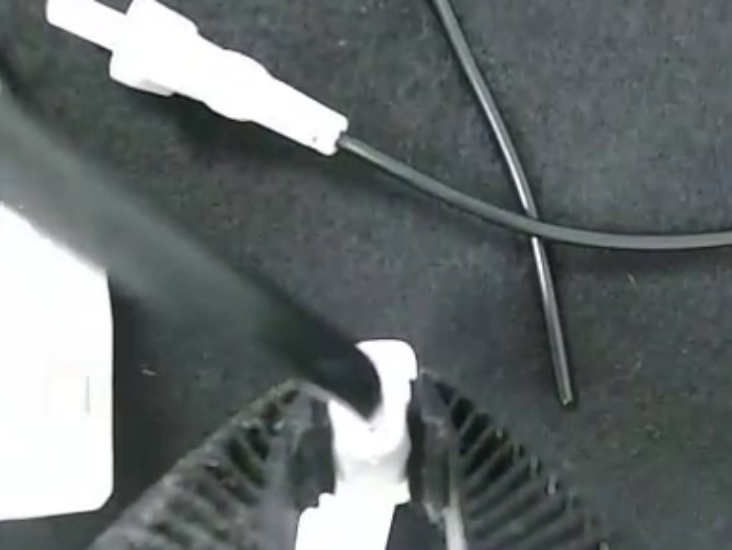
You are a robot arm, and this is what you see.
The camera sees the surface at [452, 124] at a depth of 16.0cm.
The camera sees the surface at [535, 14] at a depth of 15.8cm.
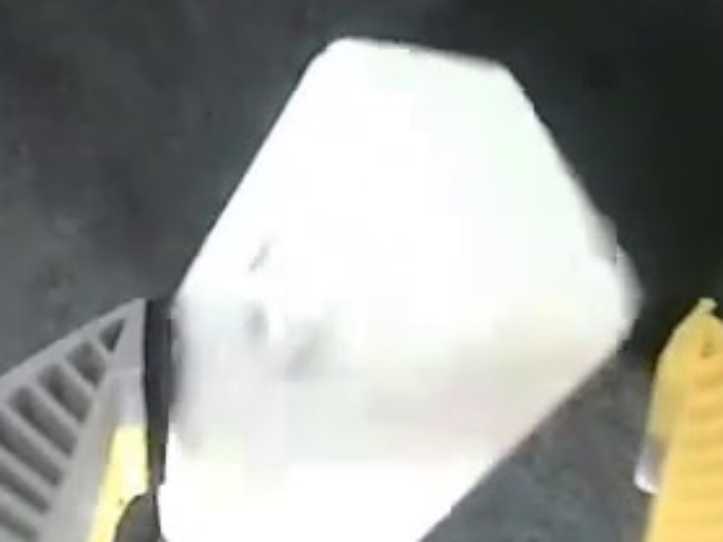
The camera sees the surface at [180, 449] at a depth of 11.8cm.
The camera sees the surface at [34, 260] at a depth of 13.0cm.
